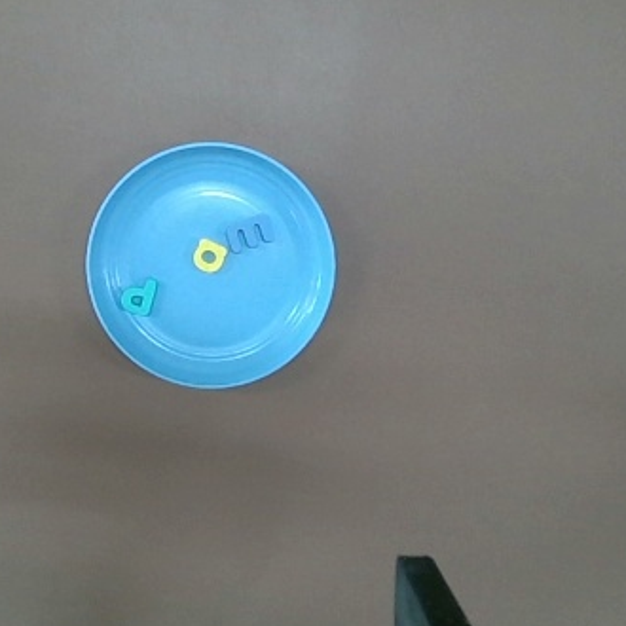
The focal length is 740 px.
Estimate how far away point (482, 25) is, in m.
0.582
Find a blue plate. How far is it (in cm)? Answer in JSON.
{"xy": [215, 313], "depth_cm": 60.9}
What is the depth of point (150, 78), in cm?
58.4
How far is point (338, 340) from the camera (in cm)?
62.3
